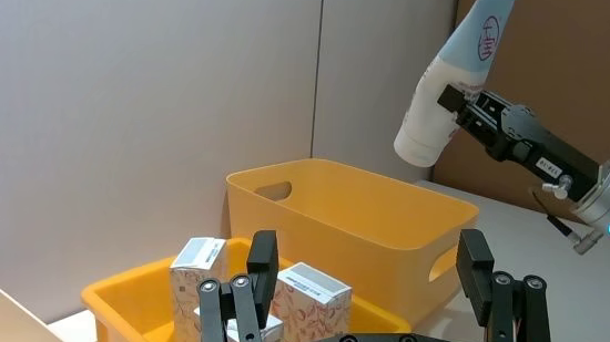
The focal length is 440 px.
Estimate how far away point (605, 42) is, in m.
0.807
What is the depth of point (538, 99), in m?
0.893
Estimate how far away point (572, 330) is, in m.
0.528
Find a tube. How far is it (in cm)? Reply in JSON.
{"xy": [461, 63], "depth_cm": 37.4}
